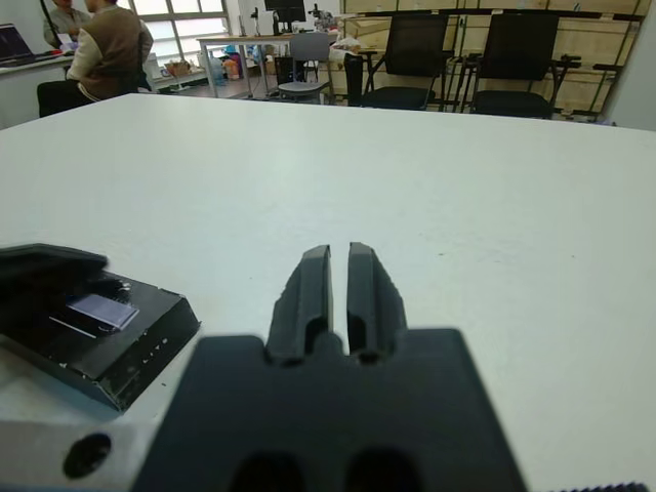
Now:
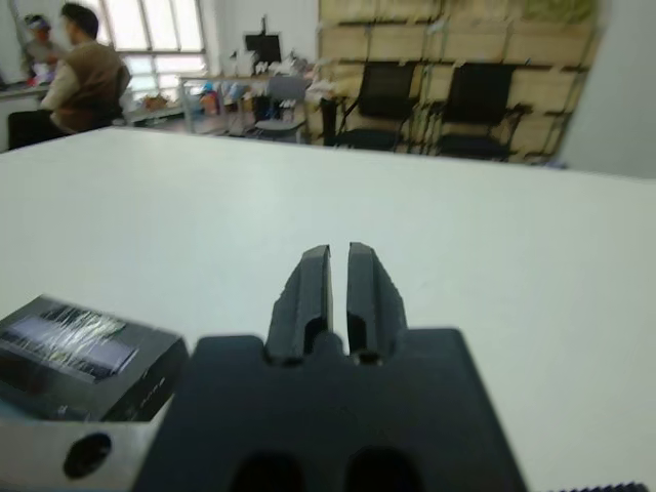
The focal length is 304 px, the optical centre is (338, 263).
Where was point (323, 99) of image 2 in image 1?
[348, 57]
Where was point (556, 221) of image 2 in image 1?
[600, 182]
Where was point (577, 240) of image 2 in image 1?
[623, 202]
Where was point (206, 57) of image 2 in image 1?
[227, 18]
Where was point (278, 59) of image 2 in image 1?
[302, 17]
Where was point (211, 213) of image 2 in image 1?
[224, 176]
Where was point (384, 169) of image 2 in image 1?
[409, 127]
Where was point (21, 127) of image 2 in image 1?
[50, 97]
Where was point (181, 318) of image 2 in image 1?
[188, 280]
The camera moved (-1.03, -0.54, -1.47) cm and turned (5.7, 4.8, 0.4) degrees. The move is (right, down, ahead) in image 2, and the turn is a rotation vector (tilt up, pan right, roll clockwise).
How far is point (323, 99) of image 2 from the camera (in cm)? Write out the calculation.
Match in image 1: (348, 57)
Lens distortion: small
Corrected for the turn = (348, 57) rotated by (-5.7, -4.8, -0.4) degrees = (321, 98)
Parallax in x = 321 − 323 = -2 px, too small to triangulate
Depth ≈ 216.6 cm
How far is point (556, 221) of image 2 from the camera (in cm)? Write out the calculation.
Match in image 1: (600, 182)
Lens distortion: small
Corrected for the turn = (600, 182) rotated by (-5.7, -4.8, -0.4) degrees = (553, 216)
Parallax in y = 216 − 221 = -5 px, too small to triangulate
Depth ≈ 36.0 cm
